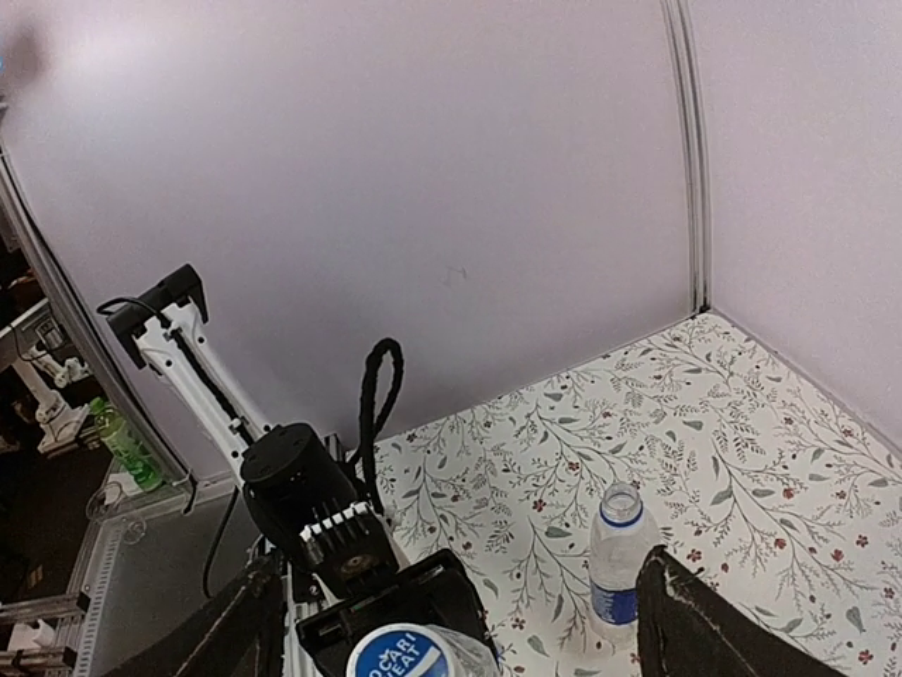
### An arm moving in from the image's left side grabs the first object it reaches horizontally. Which is it, the cap located at (x=410, y=657) or the blue-label bottle located at (x=619, y=560)?
the cap

### If the cap located at (x=410, y=657) were shoved straight toward the blue-label bottle located at (x=619, y=560), which way would it slide in the camera's view, right or left?
right

### Moving at the same steady speed straight from the camera, which could the gripper reach last, the cap located at (x=410, y=657) or the blue-label bottle located at (x=619, y=560)?
the blue-label bottle

